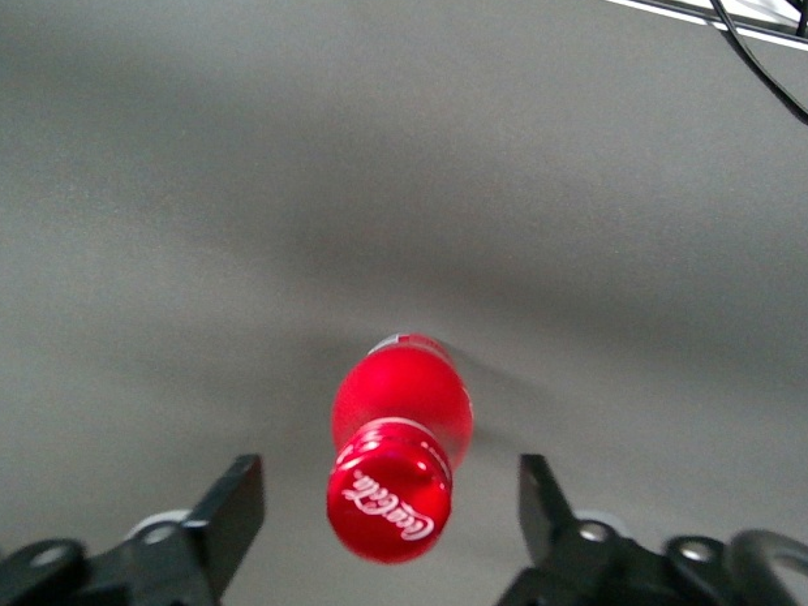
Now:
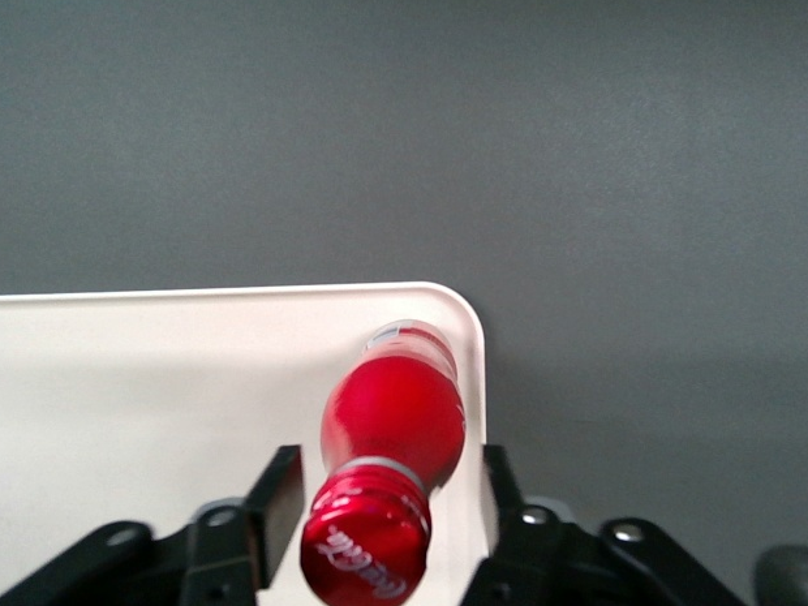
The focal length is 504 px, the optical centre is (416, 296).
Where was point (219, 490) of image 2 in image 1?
out of view
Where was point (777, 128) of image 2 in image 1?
[314, 456]
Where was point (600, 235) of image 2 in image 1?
[129, 516]
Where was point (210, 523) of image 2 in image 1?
on the gripper
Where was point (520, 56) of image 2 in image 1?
[92, 333]
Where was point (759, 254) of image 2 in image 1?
[276, 570]
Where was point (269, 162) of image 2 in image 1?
out of view
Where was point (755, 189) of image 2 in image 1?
[283, 508]
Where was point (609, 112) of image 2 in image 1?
[161, 404]
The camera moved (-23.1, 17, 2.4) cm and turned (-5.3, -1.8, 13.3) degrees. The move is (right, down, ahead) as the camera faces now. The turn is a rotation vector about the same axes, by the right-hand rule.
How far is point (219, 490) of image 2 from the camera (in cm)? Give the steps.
In image 1: out of view, so can't triangulate
Estimated depth ≈ 30.0 cm
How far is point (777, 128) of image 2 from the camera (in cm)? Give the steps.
In image 1: (314, 456)
Lens distortion: small
Without the rotation = (314, 456) rotated by (5.3, 1.8, -13.3) degrees = (366, 422)
Disparity in x = 366 - 777 = -411 px
Pixels from centre = 366 - 416 = -50 px
Depth = (focal length * move right - pixels from centre * move ahead) / disparity = (504 * (-23.1) - (-50) * 2.4) / (-411) = (-11642.4 - (-120)) / (-411) = -11522.4 / (-411) = 28.0 cm
